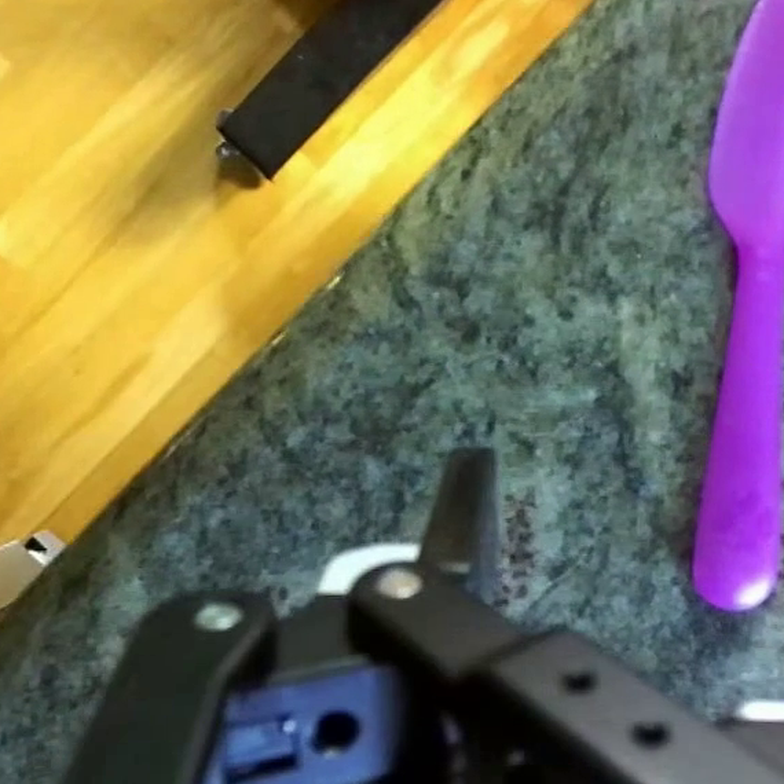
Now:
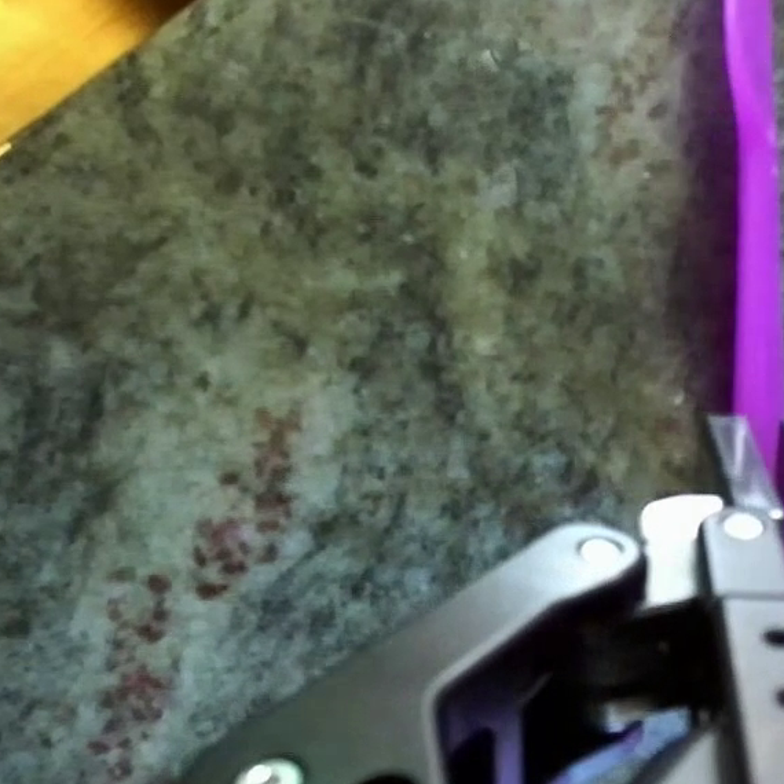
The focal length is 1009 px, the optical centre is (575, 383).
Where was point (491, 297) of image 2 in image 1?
[659, 402]
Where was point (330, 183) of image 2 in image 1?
[541, 327]
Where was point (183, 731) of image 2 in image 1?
hidden
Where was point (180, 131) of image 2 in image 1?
[434, 299]
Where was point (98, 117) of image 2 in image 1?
[376, 294]
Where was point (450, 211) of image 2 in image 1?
[627, 340]
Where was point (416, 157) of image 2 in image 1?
[600, 301]
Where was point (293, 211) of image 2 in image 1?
[517, 351]
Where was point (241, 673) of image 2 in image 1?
hidden
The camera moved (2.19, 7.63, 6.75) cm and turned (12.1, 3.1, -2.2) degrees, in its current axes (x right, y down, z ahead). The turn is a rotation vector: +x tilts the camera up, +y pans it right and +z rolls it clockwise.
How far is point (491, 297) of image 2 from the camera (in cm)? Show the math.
Match in image 1: (659, 402)
Lens distortion: small
Without the rotation = (659, 402) rotated by (-12.1, -3.1, 2.2) degrees = (601, 621)
Disparity in y = 621 - 297 = 324 px
Pixels from centre = 621 - 383 = 238 px
Depth = (focal length * move down - pixels from centre * move ahead) / disparity = (1009 * 7.63 - 238 * 6.75) / 324 = (7698.67 - 1606.5) / 324 = 6092.17 / 324 = 18.8 cm
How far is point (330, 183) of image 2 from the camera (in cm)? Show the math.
Match in image 1: (541, 327)
Lens distortion: small
Without the rotation = (541, 327) rotated by (-12.1, -3.1, 2.2) degrees = (483, 539)
Disparity in y = 539 - 183 = 356 px
Pixels from centre = 539 - 383 = 156 px
Depth = (focal length * move down - pixels from centre * move ahead) / disparity = (1009 * 7.63 - 156 * 6.75) / 356 = (7698.67 - 1053) / 356 = 6645.67 / 356 = 18.7 cm
